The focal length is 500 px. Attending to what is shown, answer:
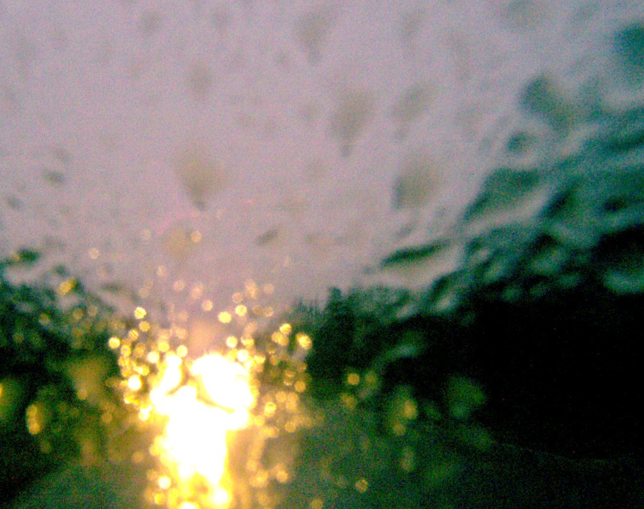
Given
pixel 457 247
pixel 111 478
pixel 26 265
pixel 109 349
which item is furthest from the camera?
pixel 26 265

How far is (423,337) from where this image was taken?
80.1 feet

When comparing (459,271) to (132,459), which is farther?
(459,271)

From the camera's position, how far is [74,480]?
669 centimetres

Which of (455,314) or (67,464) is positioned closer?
(67,464)

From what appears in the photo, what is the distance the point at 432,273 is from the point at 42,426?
16.5 m

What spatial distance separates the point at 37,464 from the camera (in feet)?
24.9

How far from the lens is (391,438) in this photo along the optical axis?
11348 millimetres

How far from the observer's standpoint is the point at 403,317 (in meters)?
28.4

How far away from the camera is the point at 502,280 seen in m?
21.2

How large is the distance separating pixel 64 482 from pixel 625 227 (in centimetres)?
1432

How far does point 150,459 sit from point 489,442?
694 centimetres

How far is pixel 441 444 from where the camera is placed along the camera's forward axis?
10700mm

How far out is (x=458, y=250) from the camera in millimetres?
21774

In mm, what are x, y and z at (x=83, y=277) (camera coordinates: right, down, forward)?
(-21336, 1465, 42205)

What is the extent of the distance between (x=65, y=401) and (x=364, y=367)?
17817 millimetres

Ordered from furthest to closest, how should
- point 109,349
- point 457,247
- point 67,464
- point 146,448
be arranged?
1. point 109,349
2. point 457,247
3. point 146,448
4. point 67,464

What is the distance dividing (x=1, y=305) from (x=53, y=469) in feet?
91.2

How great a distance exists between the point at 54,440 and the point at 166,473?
18.5 feet

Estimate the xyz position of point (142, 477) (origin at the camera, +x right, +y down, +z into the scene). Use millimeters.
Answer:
(-2743, 3403, 6895)

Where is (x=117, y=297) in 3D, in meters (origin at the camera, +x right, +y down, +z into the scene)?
(-24.24, 4.41, 56.32)

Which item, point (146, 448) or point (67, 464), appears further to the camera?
point (146, 448)

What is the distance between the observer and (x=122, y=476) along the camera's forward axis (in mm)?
6950
